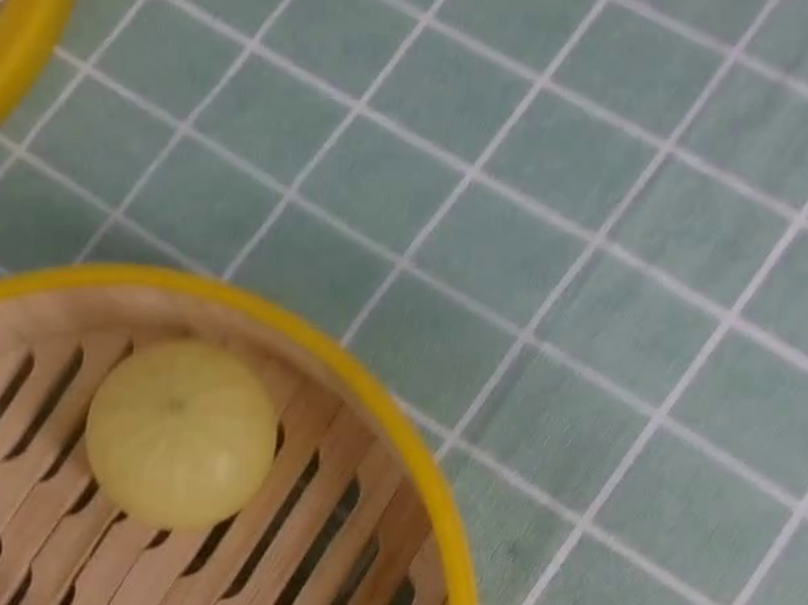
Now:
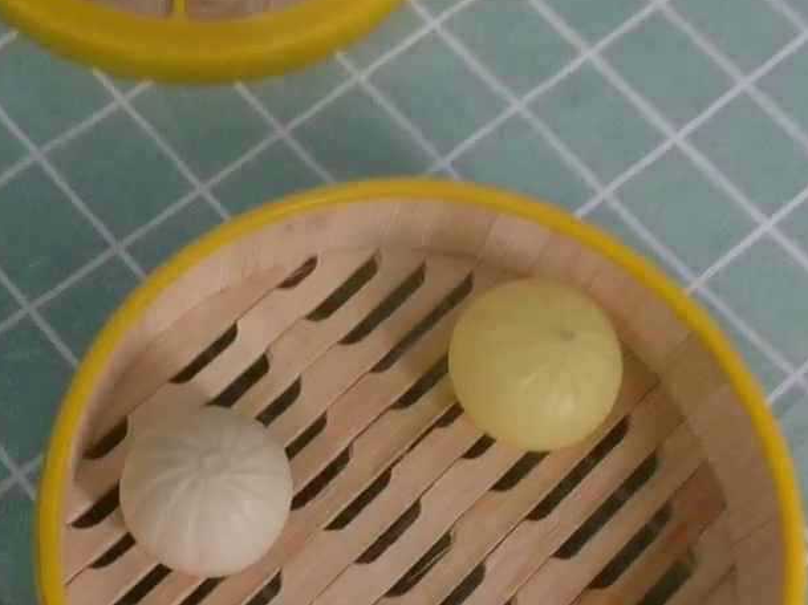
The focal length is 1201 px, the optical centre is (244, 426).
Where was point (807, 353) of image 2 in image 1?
[534, 305]
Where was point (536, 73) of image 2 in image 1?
[199, 86]
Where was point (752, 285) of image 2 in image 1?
[464, 247]
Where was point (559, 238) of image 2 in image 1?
[174, 294]
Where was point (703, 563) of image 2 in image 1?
[418, 594]
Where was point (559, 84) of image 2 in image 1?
[224, 90]
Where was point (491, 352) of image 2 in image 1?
[114, 439]
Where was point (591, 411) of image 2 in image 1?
[240, 470]
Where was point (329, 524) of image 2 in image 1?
out of view
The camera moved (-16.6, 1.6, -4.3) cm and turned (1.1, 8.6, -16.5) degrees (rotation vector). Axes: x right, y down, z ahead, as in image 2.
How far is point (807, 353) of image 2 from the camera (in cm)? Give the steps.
In image 1: (534, 305)
Lens distortion: small
Corrected for the turn = (534, 305) rotated by (-1.1, -8.6, 16.5) degrees = (369, 390)
Disparity in x = 369 - 807 = -438 px
Pixels from centre = 369 - 244 = 125 px
Depth = (focal length * move right - pixels from centre * move ahead) / disparity = (1201 * (-16.6) - 125 * (-4.3)) / (-438) = (-19936.6 - (-537.5)) / (-438) = -19399.1 / (-438) = 44.3 cm
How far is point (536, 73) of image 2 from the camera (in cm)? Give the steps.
In image 1: (199, 86)
Lens distortion: small
Corrected for the turn = (199, 86) rotated by (-1.1, -8.6, 16.5) degrees = (116, 82)
Disparity in x = 116 - 536 = -420 px
Pixels from centre = 116 - 244 = -128 px
Depth = (focal length * move right - pixels from centre * move ahead) / disparity = (1201 * (-16.6) - (-128) * (-4.3)) / (-420) = (-19936.6 - 550.4) / (-420) = -20487 / (-420) = 48.8 cm
